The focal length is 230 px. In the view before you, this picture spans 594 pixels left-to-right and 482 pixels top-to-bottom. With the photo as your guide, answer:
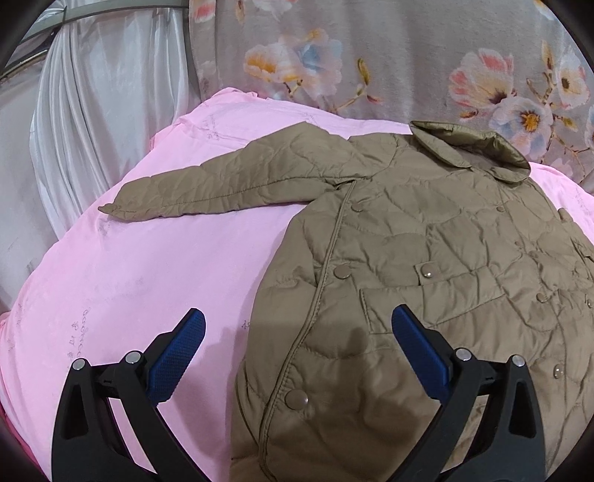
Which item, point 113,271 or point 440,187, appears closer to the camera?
point 113,271

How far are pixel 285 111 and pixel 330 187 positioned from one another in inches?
13.03

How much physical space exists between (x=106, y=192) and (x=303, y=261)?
431mm

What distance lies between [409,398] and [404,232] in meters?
0.144

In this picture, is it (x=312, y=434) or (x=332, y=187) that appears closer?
(x=312, y=434)

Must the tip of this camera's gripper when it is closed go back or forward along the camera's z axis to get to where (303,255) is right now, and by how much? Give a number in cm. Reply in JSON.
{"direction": "forward", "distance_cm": 4.8}

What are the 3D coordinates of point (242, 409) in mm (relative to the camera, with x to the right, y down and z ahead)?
(-31, 98, 103)

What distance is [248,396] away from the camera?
4.28 inches

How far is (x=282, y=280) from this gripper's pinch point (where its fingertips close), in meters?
0.033

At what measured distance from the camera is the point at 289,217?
253 mm

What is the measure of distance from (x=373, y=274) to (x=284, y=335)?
0.078 m

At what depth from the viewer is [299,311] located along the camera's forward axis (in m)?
0.142

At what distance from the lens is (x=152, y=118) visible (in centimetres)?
39.6

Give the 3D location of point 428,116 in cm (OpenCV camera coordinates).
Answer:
(31.6, -29.9, 42.3)

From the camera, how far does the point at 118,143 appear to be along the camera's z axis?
337 mm

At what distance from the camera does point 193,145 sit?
36.3 centimetres

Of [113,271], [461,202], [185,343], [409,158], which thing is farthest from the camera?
[409,158]

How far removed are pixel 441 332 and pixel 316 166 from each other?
23.4 cm

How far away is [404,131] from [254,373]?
0.531m

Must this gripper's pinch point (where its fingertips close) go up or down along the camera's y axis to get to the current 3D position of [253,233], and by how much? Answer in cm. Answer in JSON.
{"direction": "up", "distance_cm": 4.3}

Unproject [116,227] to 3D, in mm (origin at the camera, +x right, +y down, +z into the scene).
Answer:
(-272, -20, 265)

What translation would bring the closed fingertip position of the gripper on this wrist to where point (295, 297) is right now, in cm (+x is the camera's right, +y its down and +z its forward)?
(-0.1, 0.3, 2.0)

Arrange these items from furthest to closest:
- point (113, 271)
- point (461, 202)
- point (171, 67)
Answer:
1. point (171, 67)
2. point (461, 202)
3. point (113, 271)

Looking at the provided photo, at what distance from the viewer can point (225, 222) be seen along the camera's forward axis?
0.805 ft

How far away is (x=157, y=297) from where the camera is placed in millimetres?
177

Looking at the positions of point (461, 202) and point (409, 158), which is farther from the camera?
point (409, 158)

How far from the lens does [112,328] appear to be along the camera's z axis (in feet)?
0.494
